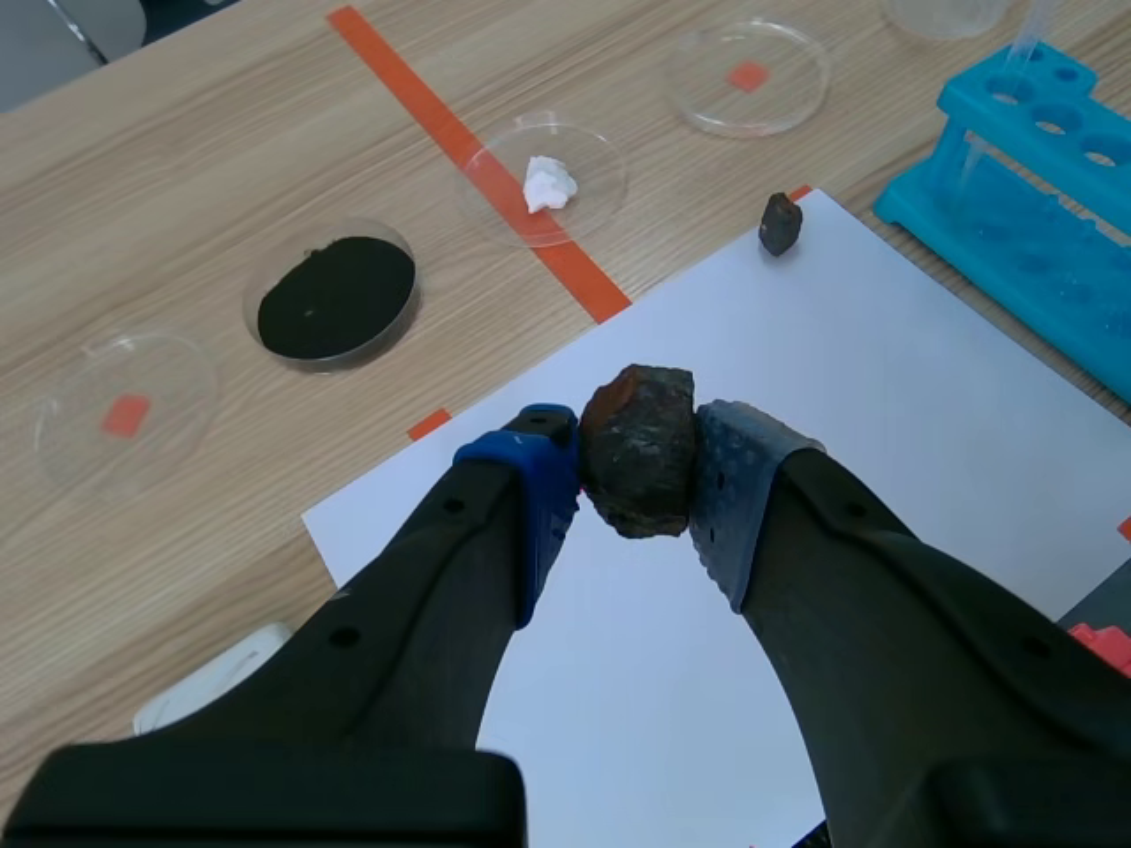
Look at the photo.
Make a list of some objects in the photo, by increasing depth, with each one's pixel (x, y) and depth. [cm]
- white paper sheet: [633, 707]; 24.6 cm
- white plastic object: [207, 684]; 25.2 cm
- blue test tube rack: [1020, 241]; 30.1 cm
- clear petri dish: [135, 408]; 32.9 cm
- petri dish with black powder: [341, 295]; 34.3 cm
- white plastic object: [548, 184]; 35.1 cm
- clear petri dish: [490, 182]; 37.3 cm
- clear petri dish: [757, 76]; 39.2 cm

